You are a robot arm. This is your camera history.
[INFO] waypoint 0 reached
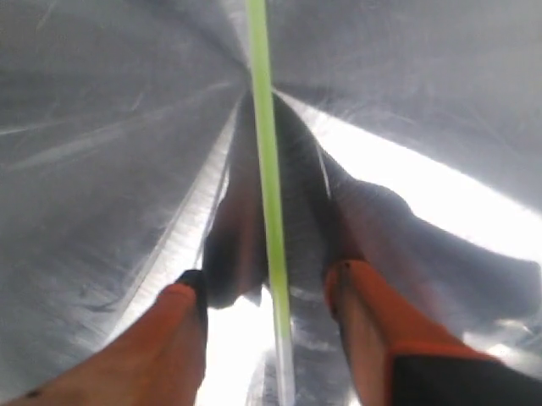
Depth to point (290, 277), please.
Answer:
119 mm.
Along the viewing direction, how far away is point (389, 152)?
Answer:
111 mm.
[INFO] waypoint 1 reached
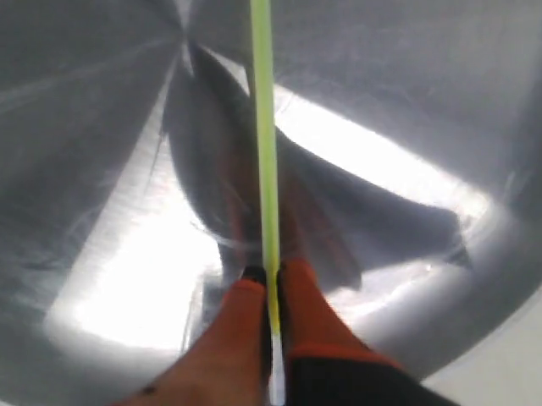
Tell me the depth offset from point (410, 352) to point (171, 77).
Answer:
-25 mm.
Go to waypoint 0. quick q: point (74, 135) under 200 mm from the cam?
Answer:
Yes.
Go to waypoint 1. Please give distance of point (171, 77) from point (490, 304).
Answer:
125 mm.
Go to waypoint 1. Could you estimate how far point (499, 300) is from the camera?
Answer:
139 mm.
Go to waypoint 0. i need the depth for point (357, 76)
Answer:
108 mm.
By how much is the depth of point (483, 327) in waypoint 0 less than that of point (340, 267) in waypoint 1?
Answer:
21 mm.
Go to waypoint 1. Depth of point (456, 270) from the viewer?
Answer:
138 mm.
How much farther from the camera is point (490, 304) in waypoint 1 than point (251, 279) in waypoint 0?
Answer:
20 mm.
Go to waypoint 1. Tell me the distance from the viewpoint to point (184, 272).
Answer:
134 mm.
